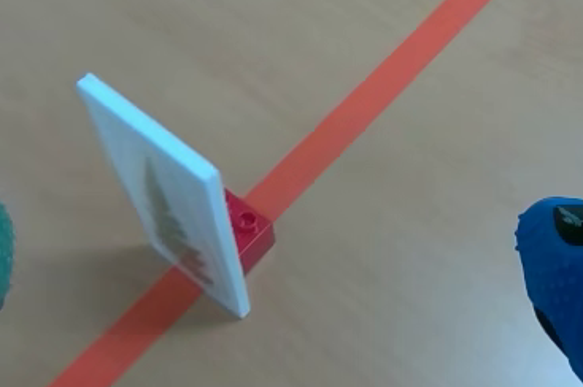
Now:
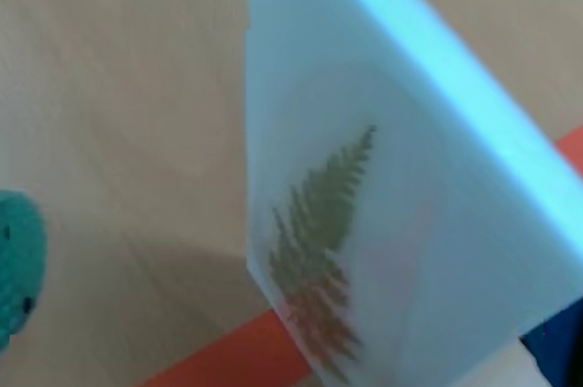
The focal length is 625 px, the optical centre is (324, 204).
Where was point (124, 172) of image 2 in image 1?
[71, 216]
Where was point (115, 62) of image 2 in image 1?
[47, 155]
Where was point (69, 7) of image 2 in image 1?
[8, 129]
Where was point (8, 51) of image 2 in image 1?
out of view
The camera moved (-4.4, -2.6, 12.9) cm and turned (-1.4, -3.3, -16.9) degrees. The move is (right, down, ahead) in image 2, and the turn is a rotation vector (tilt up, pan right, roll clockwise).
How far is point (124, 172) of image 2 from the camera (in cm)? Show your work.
Same point in image 1: (71, 216)
Lens distortion: small
Without the rotation = (71, 216) rotated by (1.4, 3.3, 16.9) degrees = (121, 133)
Disparity in y = 133 − 172 = -39 px
Pixels from centre = 133 − 204 = -71 px
Depth = (focal length × move down − pixels from centre × move ahead) ÷ disparity = (625 × (-2.6) − (-71) × 12.9) ÷ (-39) = (-1625 − (-915.9)) ÷ (-39) = -709.1 ÷ (-39) = 18.2 cm
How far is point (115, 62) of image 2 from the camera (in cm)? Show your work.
Same point in image 1: (47, 155)
Lens distortion: small
Without the rotation = (47, 155) rotated by (1.4, 3.3, 16.9) degrees = (115, 69)
Disparity in y = 69 − 62 = 7 px, too small to triangulate
Depth by eye ≈ 20.0 cm
